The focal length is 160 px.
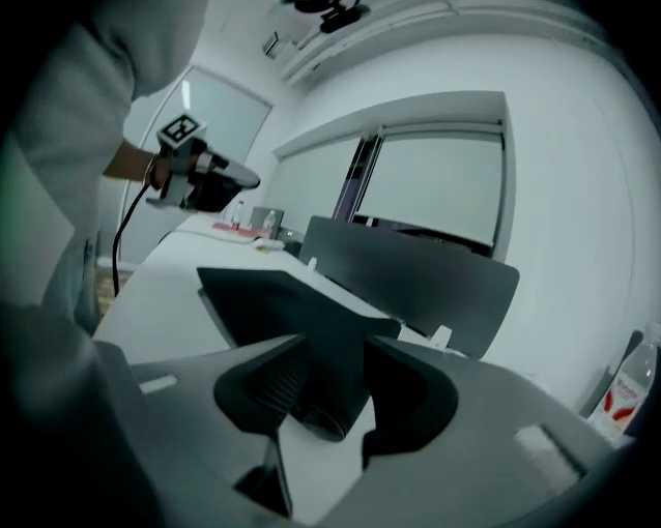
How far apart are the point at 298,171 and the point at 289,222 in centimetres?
51.7

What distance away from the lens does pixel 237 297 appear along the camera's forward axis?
0.908ft

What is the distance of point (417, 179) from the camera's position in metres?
0.646

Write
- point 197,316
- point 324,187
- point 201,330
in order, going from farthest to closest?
point 324,187
point 197,316
point 201,330

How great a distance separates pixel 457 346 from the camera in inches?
11.19

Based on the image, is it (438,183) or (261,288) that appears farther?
(438,183)

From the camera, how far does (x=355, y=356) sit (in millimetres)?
216

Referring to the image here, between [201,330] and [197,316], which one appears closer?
[201,330]

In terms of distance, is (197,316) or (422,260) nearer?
(197,316)

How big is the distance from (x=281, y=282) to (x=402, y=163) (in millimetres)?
837

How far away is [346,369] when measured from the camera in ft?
0.609

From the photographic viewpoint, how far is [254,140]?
56.18 inches

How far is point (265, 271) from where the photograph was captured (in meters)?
0.477

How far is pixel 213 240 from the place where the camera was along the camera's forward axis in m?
0.614

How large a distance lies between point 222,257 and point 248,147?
5.713 feet

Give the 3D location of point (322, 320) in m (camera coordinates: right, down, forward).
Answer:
(-0.015, 0.112, 0.298)

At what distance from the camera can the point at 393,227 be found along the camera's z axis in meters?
0.716

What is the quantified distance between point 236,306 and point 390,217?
0.731 metres

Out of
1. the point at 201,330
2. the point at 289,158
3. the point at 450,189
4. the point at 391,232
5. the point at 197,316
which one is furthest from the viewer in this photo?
the point at 289,158

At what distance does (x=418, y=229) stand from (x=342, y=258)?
380 millimetres

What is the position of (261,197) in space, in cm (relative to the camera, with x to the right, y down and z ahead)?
(-83.5, -80.8, 171.6)

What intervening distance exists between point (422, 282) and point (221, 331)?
432 millimetres

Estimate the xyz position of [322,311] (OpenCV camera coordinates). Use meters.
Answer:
(-0.017, 0.104, 0.336)
